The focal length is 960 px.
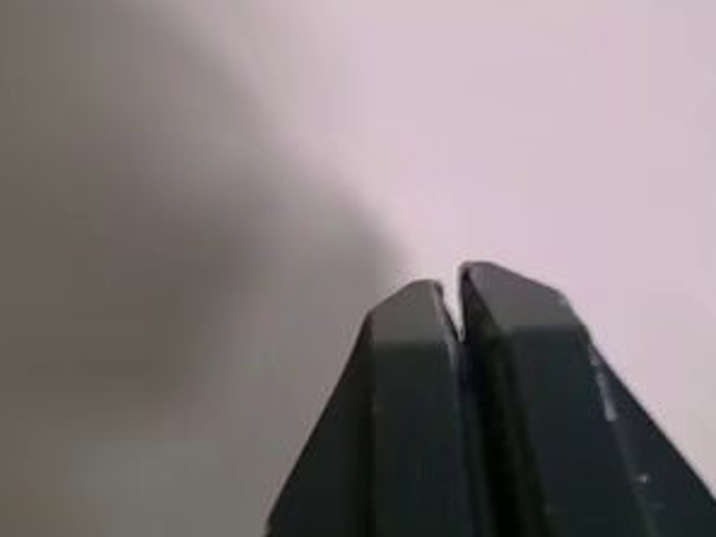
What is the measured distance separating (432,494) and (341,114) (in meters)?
0.065

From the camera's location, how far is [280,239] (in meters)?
0.107

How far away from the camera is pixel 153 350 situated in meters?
0.092

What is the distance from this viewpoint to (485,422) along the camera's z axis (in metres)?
0.075

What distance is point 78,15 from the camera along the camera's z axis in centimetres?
9.7

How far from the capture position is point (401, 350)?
0.248ft

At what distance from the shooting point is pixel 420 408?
0.070m

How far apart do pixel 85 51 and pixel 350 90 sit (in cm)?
3.6

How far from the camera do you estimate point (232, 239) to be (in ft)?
0.338

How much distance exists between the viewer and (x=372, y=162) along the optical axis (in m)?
0.120

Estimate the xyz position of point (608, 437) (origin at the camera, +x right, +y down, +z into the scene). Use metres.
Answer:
(0.018, 0.012, 0.067)

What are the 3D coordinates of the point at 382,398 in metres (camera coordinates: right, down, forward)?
(0.002, 0.010, 0.071)

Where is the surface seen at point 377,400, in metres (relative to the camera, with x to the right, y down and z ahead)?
(0.001, 0.010, 0.071)

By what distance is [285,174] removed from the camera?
111 millimetres

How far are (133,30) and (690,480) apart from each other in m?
0.071
